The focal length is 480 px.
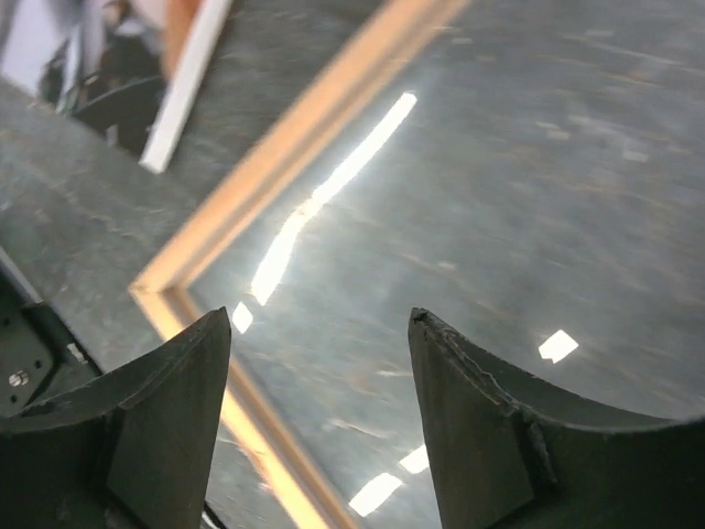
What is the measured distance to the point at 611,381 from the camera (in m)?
0.216

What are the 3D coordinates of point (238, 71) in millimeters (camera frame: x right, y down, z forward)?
(-63, -106, 257)

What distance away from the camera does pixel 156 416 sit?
81 mm

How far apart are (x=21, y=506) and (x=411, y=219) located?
8.00 inches

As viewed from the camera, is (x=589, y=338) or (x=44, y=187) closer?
(x=589, y=338)

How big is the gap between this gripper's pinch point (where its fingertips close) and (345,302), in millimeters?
102

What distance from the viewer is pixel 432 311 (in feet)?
0.779

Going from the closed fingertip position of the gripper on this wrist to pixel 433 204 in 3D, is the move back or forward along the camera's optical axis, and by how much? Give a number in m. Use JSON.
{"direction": "forward", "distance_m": 0.083}

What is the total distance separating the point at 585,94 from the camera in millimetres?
208

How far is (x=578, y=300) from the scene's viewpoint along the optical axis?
217mm

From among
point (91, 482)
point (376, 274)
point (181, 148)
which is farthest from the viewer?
point (181, 148)

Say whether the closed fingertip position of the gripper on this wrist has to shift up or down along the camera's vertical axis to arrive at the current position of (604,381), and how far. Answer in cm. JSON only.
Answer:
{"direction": "down", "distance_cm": 3.5}

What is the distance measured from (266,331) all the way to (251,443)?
0.201ft

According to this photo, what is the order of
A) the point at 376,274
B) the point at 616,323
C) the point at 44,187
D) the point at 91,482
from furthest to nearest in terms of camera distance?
the point at 44,187 → the point at 376,274 → the point at 616,323 → the point at 91,482

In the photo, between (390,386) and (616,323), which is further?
(390,386)

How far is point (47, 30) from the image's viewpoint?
0.290m

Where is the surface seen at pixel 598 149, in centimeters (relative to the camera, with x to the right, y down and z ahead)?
(10.5, -4.9, 20.9)

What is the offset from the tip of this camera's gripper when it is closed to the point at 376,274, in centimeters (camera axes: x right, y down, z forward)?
(2.2, -1.2, 9.5)

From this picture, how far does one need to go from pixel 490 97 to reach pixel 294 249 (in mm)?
122

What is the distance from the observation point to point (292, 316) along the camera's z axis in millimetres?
261

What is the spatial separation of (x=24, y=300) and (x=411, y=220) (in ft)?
0.906

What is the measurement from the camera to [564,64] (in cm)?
20.9

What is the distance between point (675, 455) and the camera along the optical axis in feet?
0.142

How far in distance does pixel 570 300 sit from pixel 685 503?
0.619 ft

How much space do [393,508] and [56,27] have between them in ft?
1.149

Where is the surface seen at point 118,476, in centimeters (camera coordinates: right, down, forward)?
(-3.4, 3.1, 6.6)

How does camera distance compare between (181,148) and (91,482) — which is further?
(181,148)
